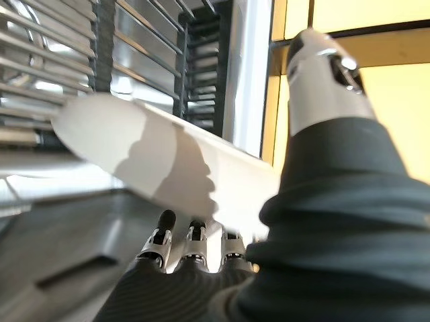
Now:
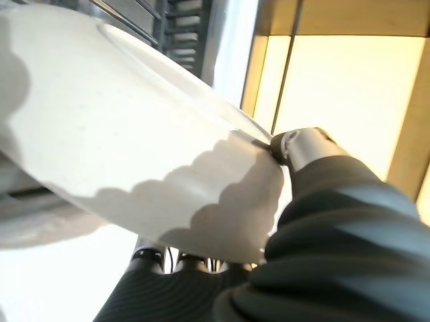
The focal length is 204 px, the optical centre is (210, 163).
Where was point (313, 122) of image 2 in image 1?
hidden
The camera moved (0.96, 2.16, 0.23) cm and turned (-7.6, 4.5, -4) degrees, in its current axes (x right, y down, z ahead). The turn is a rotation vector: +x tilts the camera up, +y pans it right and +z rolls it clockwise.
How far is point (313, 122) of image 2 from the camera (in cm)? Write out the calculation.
Same point in image 1: hidden, so can't triangulate
Depth ≈ 35.5 cm
